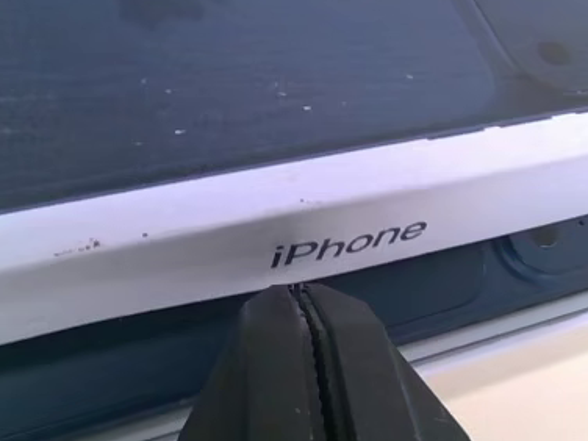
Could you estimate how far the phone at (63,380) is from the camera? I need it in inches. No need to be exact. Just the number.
4
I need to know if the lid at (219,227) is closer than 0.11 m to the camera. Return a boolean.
True
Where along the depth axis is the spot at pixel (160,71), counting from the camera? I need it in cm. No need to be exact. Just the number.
9
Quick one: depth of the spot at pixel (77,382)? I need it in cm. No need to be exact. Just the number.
10
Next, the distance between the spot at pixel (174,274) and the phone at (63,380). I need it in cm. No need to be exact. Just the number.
3
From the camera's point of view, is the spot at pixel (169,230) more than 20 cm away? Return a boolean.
False
